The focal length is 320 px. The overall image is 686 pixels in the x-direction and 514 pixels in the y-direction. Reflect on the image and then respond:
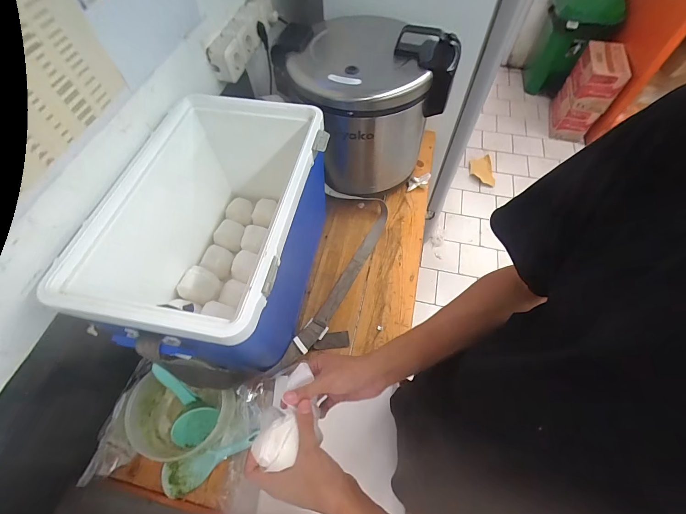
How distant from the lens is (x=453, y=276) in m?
1.600

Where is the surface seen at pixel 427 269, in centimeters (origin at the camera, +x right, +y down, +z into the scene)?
(43.1, 6.2, 162.2)

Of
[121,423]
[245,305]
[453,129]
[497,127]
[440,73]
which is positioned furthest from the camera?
[497,127]

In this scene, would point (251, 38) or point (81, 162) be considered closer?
point (81, 162)

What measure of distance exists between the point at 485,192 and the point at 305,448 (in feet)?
6.046

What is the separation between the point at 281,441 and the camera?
0.389m

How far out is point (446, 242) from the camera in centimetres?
168.4

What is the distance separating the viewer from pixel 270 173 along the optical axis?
32.18 inches

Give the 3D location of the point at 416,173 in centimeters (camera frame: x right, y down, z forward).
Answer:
(23.7, -26.9, 102.5)

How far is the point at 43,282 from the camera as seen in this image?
17.58 inches

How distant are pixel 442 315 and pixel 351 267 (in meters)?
0.409

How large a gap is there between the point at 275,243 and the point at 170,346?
213 millimetres

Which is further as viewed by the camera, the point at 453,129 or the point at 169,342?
the point at 453,129

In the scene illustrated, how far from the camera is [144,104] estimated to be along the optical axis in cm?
60.4

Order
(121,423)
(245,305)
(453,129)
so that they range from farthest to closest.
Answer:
1. (453,129)
2. (121,423)
3. (245,305)

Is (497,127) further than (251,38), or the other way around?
(497,127)

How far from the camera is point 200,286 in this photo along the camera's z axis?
2.281 feet

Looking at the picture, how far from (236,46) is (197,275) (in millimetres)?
561

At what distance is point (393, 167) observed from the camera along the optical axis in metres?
0.871

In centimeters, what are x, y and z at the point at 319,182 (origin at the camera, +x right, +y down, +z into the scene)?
(-6.1, -19.6, 83.2)

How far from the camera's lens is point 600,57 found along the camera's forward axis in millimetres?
1727

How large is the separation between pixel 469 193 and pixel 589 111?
85.8cm

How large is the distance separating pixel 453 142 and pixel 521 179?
113.4cm
